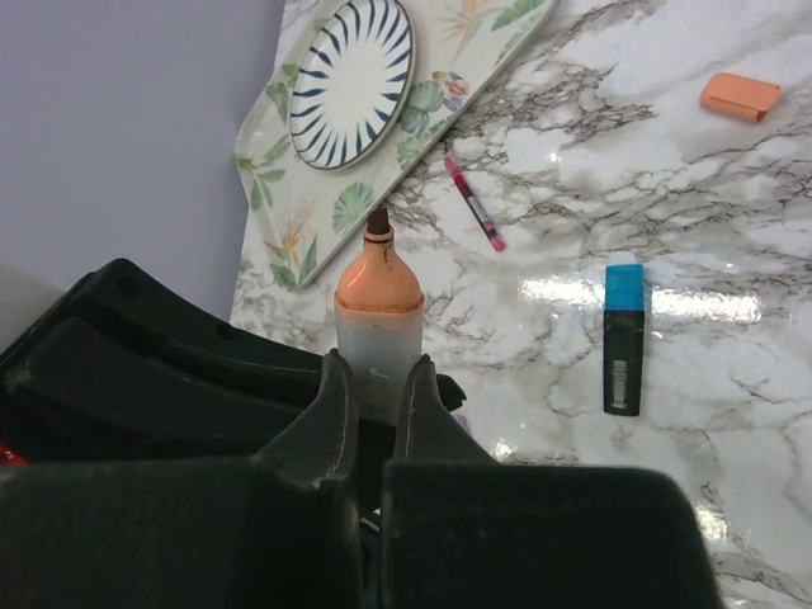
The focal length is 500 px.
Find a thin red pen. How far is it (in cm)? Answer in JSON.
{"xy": [452, 168], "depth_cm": 47.2}
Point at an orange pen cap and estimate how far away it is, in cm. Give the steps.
Position in the image: (742, 98)
Opposite edges: (705, 89), (772, 105)
Size in the image = √((772 − 705)² + (105 − 89)²) = 69 px
Actual size ≈ 4.1 cm
Depth = focal length × actual size / size in the image = 500 × 4.1 / 69 = 29.7 cm
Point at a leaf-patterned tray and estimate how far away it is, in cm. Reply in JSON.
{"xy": [308, 209], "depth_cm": 61.5}
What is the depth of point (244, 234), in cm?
75.8
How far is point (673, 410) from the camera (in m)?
0.331
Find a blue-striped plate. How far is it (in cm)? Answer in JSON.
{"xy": [357, 69], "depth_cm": 56.8}
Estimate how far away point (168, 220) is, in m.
0.674
